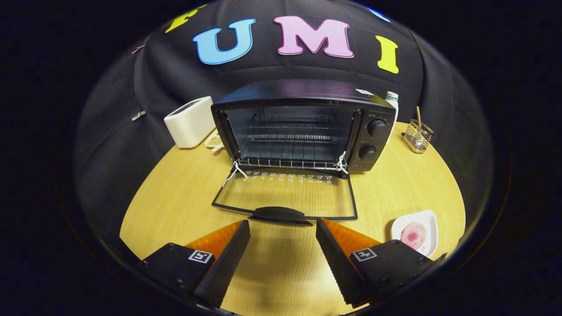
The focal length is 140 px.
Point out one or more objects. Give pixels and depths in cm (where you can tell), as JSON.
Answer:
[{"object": "white bottle", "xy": [392, 103]}, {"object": "black toaster oven", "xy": [303, 127]}, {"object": "wire rack", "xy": [289, 160]}, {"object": "small dish", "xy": [214, 141], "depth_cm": 44.0}, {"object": "small white plate", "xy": [427, 219]}, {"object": "wire holder", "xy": [417, 136]}]

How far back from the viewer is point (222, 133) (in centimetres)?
26.2

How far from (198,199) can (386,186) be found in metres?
0.446

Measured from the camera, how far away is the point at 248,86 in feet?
0.992

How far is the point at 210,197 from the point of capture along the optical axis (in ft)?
0.966

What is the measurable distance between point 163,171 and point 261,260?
1.593 ft

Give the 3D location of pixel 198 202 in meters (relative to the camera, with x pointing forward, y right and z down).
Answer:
(0.286, -0.207, 0.106)

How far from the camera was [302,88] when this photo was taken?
0.238 metres

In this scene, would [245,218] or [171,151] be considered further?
[171,151]

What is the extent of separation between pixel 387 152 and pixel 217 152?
1.713 feet

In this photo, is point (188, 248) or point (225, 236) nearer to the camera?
point (188, 248)

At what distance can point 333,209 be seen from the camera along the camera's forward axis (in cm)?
25.0

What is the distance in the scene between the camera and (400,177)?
0.914 ft

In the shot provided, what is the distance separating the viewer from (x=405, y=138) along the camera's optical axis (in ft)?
1.309

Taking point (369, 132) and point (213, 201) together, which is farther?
point (213, 201)

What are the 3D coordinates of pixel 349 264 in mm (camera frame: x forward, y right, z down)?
(60, 40, 72)

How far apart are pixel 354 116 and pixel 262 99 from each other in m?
0.154

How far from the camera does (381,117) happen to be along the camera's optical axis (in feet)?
0.630
